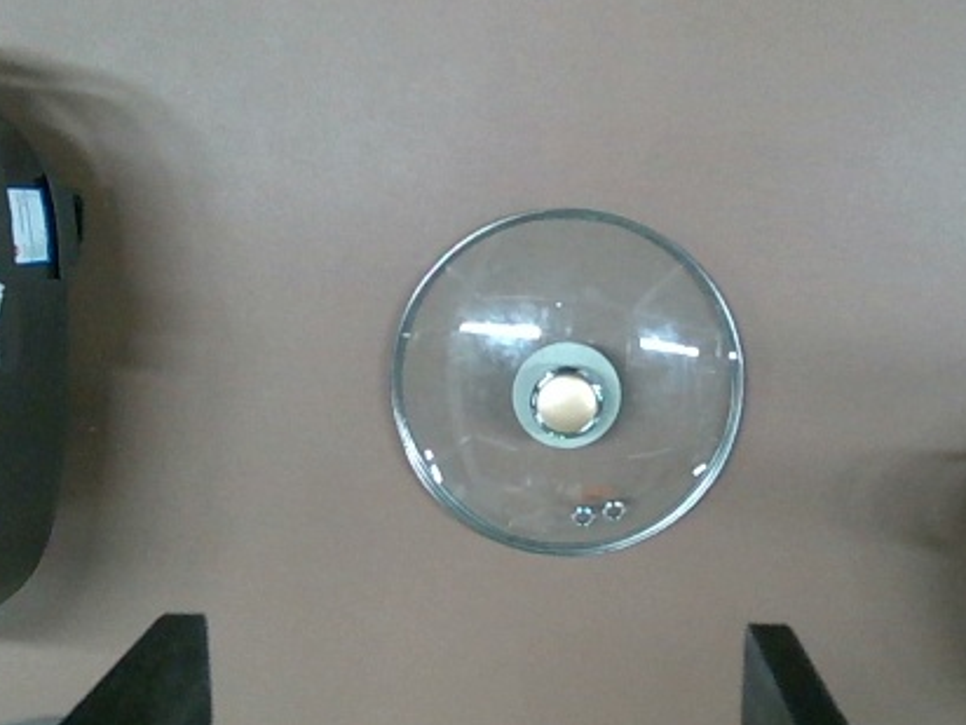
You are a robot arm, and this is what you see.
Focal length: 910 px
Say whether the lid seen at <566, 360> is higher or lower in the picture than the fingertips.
In the picture, the lid seen at <566, 360> appears higher than the fingertips.
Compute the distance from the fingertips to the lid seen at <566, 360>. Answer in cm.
Straight-line range from the fingertips to the lid seen at <566, 360>: 42.3cm.
